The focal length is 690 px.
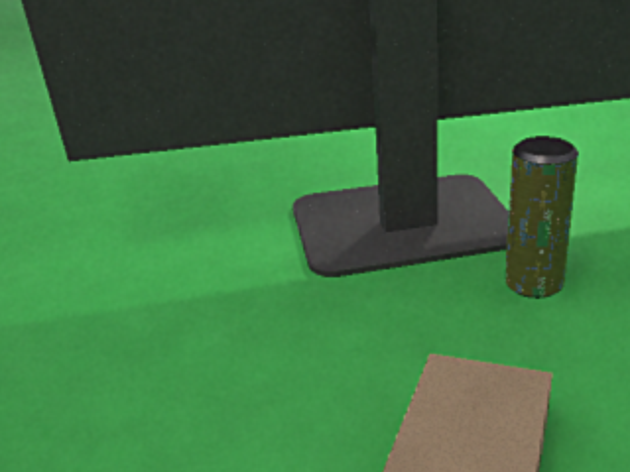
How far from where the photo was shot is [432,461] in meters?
0.393

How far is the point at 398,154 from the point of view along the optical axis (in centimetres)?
65.6

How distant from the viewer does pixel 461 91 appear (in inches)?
26.12

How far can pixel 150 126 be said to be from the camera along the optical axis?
0.641m

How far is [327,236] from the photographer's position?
69.7cm

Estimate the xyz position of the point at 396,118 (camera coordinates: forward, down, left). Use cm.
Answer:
(63.9, -10.8, -7.7)

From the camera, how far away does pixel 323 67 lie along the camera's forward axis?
63.6 cm

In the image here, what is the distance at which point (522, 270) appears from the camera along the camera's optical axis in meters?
0.576

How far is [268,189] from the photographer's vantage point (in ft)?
2.724

